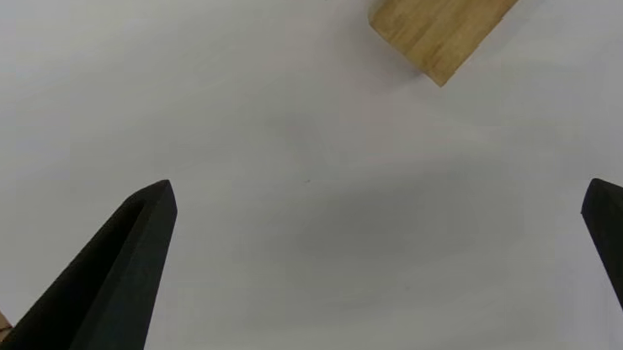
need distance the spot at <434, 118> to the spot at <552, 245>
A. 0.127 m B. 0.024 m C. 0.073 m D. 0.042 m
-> C. 0.073 m
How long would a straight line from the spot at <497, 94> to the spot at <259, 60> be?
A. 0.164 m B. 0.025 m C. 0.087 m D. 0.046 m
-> C. 0.087 m
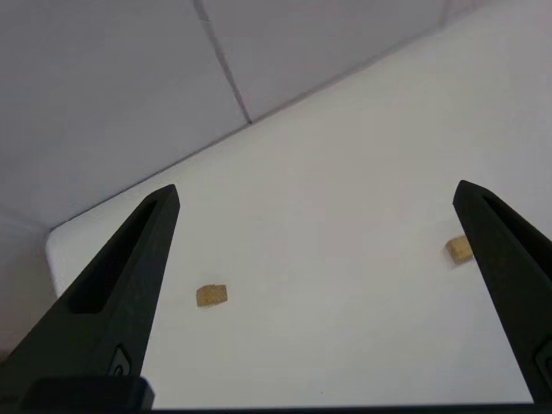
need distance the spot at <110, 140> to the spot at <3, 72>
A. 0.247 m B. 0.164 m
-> B. 0.164 m
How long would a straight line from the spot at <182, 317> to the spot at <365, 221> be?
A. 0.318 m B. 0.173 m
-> A. 0.318 m
